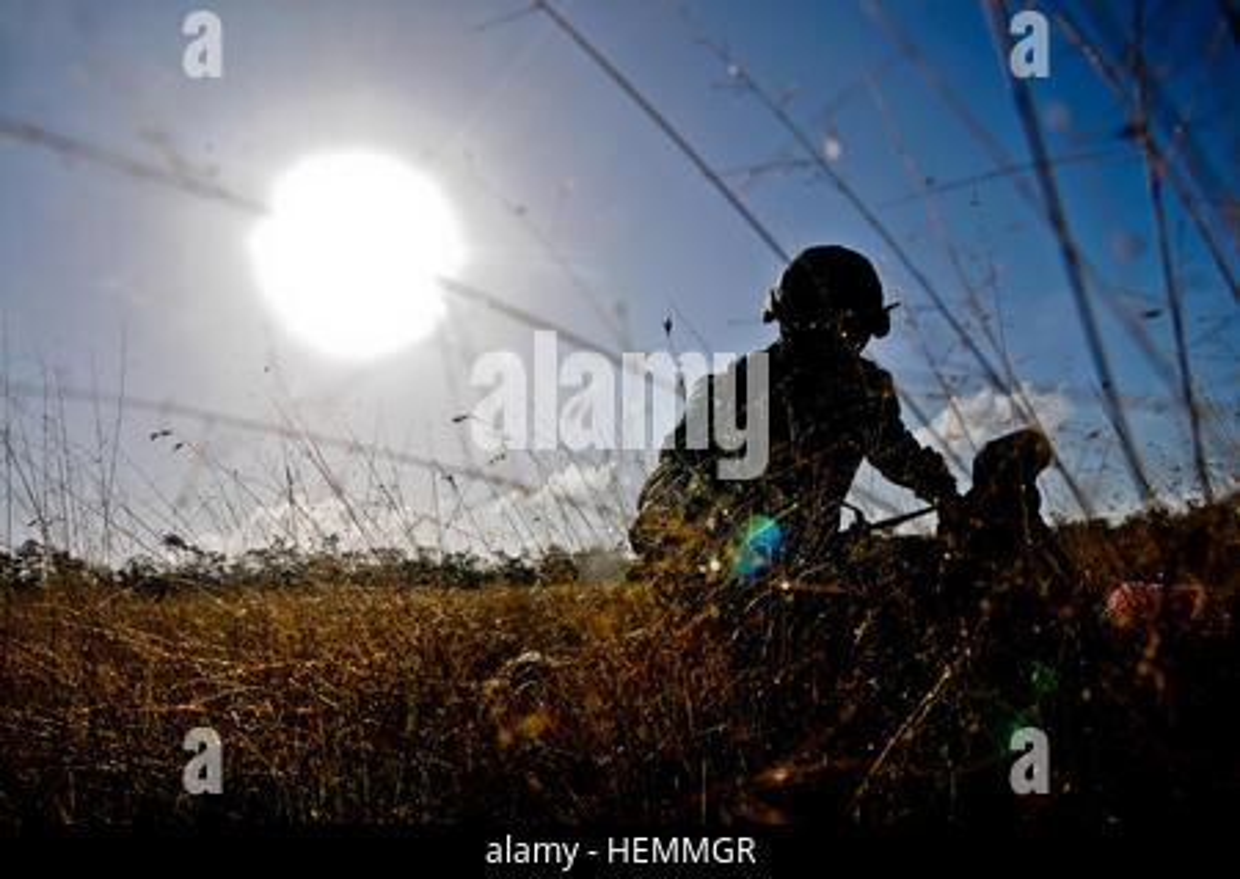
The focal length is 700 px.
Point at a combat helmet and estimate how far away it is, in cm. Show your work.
Pixel: (828, 293)
Opposite edges: (772, 287), (894, 307)
Span in pixels = √((894 - 772)² + (307 - 287)²) = 124 px
Real span ≈ 27.0 cm
Distance from the camera = focal length × real span / span in pixels = 700 × 27.0 / 124 = 152.4 cm
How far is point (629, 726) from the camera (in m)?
0.963
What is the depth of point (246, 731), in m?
1.116
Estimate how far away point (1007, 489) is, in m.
0.968
